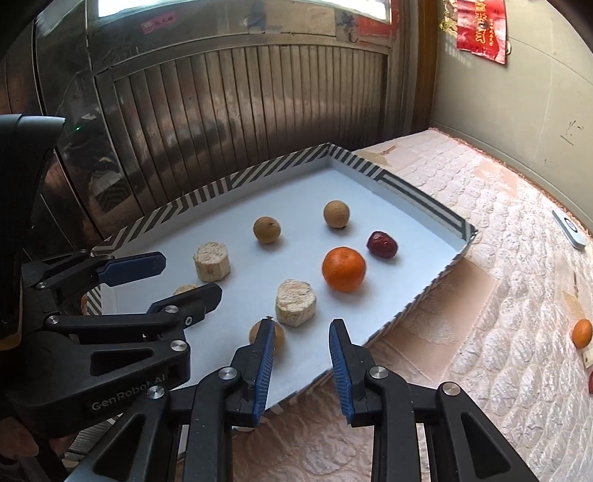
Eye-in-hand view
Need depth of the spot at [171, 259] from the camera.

Somewhere near 0.220 m.

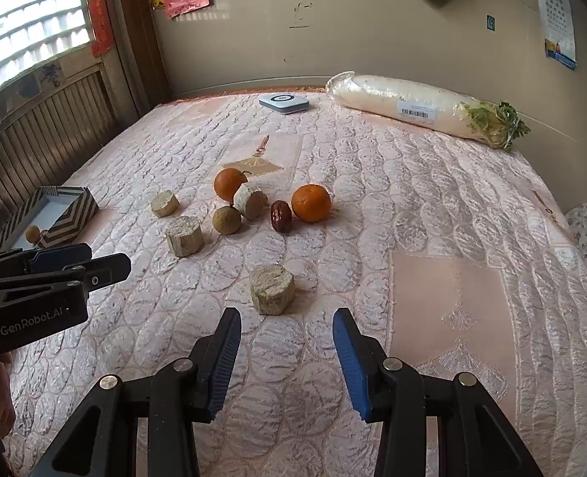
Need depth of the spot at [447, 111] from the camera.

Somewhere near 0.292 m.

